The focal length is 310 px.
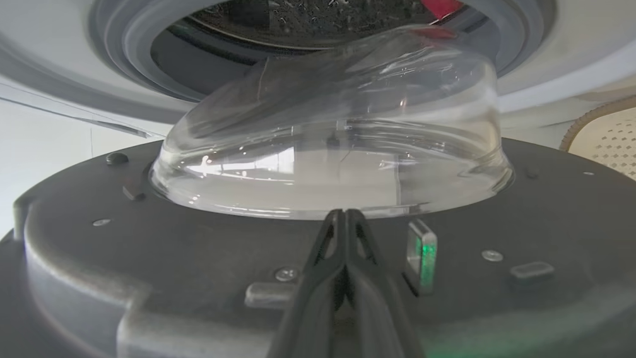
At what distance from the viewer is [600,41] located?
0.684 feet

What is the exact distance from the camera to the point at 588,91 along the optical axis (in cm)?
26.2

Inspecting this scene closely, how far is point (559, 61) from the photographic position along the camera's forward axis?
0.244 metres

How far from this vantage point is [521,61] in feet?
0.808

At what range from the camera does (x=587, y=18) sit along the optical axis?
0.612ft

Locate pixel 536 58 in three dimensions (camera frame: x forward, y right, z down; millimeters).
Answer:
(244, 173, -96)

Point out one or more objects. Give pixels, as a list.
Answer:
- glass bowl (334, 140)
- washing machine door (561, 317)
- grey gasket (132, 33)

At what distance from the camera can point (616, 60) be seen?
22.0 centimetres

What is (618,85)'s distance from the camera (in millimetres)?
242

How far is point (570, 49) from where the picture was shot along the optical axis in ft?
0.737

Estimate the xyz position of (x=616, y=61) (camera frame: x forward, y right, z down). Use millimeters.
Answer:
(221, 221, -88)
